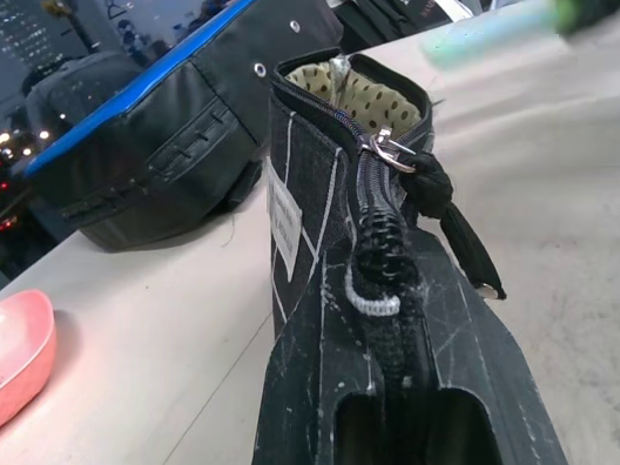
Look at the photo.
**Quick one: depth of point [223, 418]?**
22.7 cm

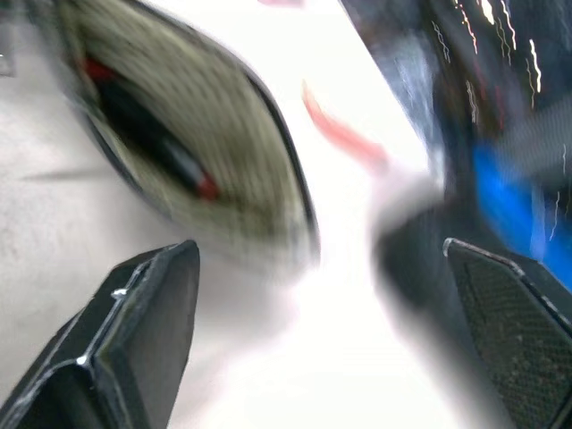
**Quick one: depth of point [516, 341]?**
7.1 cm

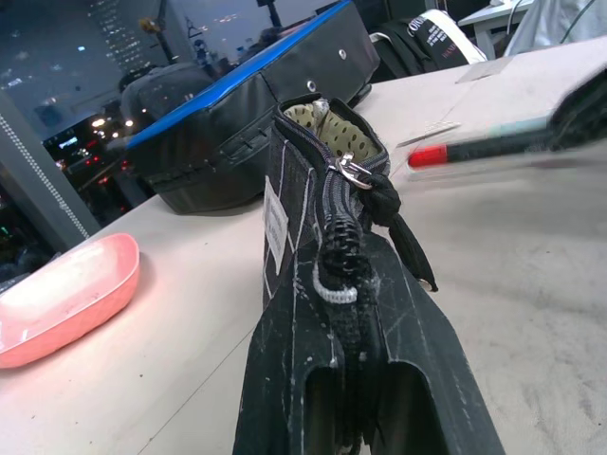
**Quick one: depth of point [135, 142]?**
43.9 cm

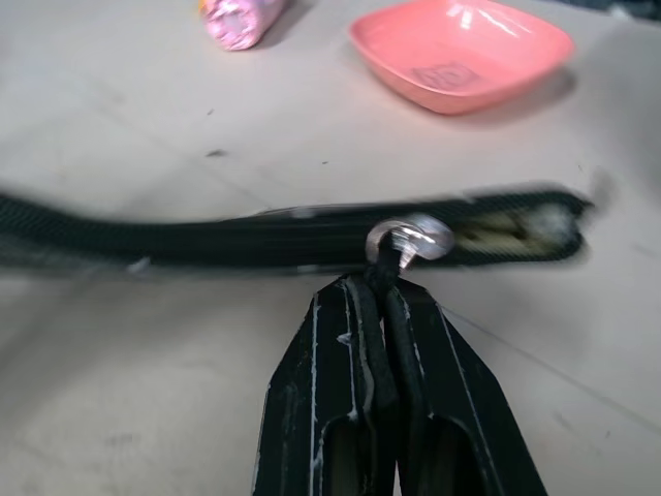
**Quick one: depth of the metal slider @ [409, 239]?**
9.1 cm

